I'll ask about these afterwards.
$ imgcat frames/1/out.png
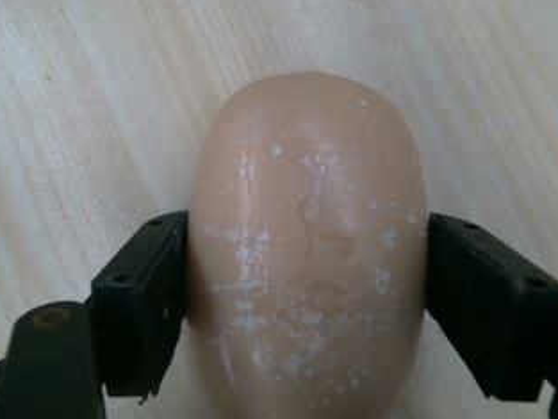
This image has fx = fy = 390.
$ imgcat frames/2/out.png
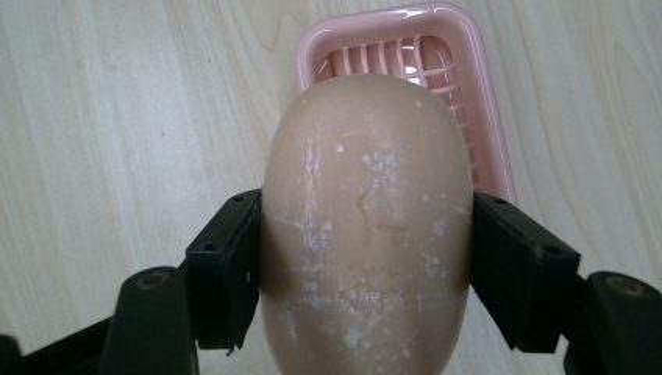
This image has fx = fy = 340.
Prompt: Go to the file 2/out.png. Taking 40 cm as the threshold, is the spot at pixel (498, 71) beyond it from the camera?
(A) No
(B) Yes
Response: A

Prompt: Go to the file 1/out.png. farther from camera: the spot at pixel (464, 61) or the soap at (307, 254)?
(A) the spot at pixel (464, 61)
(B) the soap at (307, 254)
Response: A

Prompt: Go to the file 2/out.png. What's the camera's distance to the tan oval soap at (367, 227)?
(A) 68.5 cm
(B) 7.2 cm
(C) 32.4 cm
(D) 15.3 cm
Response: B

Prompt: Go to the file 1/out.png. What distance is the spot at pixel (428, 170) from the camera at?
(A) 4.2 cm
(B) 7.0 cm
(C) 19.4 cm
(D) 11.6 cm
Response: D

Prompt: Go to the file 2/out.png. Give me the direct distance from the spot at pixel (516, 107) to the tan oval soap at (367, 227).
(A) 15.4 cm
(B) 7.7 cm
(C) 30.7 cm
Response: A

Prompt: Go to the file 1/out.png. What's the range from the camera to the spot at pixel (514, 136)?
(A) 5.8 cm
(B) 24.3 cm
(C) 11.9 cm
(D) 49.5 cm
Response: C

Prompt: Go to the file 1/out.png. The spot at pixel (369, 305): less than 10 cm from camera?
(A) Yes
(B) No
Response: A

